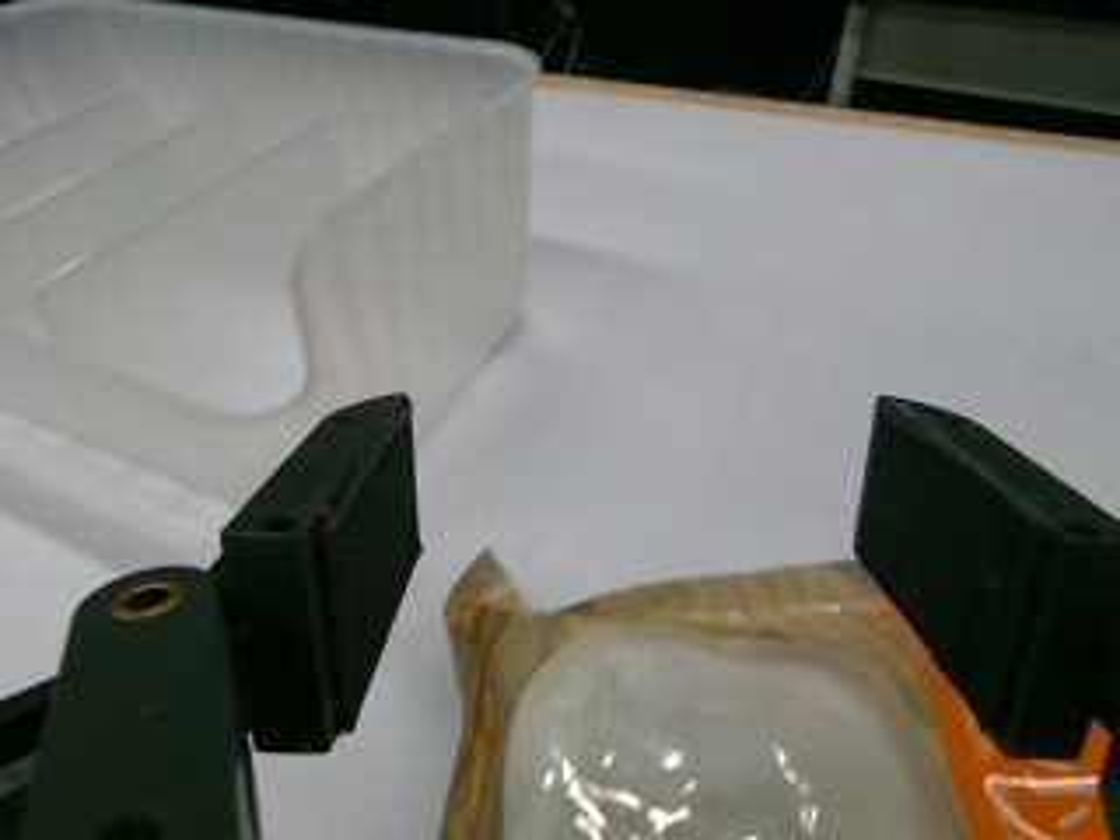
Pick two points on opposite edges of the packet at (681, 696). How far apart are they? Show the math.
Real size ≈ 10.0 cm
Edge pixels: (463, 696), (932, 696)
Size in pixels = 932 - 463 = 469 px
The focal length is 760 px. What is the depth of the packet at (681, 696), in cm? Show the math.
Depth = focal length · real size / size in pixels = 760 · 10.0 / 469 = 16.2 cm
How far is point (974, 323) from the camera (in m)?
0.282
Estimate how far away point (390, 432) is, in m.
0.090
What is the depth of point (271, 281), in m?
0.281
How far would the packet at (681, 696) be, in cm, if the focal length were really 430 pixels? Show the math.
Depth = focal length · real size / size in pixels = 430 · 10.0 / 469 = 9.2 cm
